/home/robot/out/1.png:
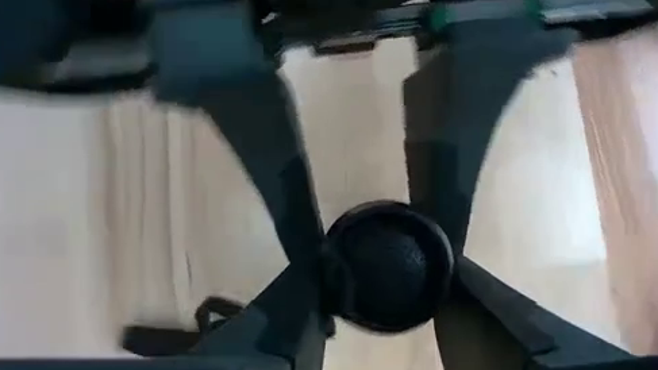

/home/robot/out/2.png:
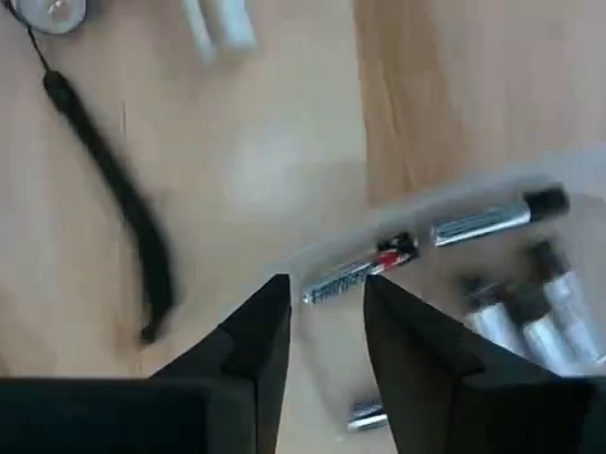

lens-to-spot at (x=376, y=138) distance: 6 inches.
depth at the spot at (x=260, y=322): 3 inches.
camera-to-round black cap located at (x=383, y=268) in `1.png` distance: 3 inches.
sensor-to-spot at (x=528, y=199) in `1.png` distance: 8 inches.
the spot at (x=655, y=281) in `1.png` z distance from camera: 7 inches.
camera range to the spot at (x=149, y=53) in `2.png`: 6 inches.
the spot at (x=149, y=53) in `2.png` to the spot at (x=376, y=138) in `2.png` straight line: 4 inches.
